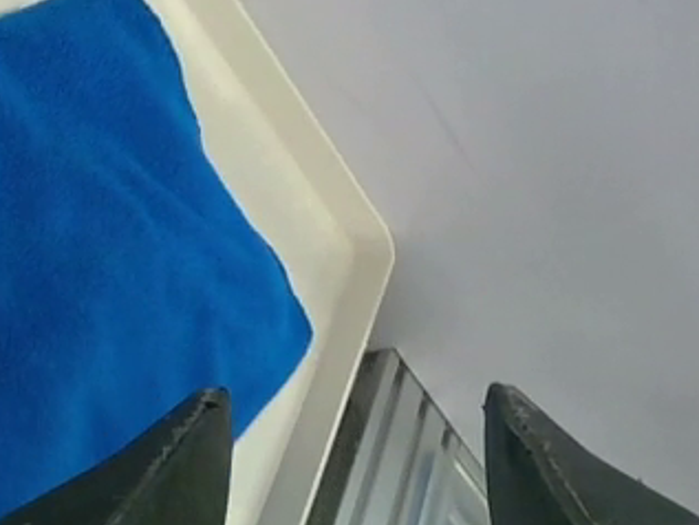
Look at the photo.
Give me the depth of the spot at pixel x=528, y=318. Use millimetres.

Its depth is about 489 millimetres.

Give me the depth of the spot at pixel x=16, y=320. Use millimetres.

Its depth is about 224 millimetres.

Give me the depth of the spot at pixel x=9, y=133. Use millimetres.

Its depth is about 239 millimetres.

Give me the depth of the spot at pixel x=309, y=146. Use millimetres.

Its depth is about 444 millimetres.

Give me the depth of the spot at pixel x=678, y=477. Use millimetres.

Its depth is about 533 millimetres.

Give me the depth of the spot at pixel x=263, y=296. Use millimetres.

Its depth is about 318 millimetres.

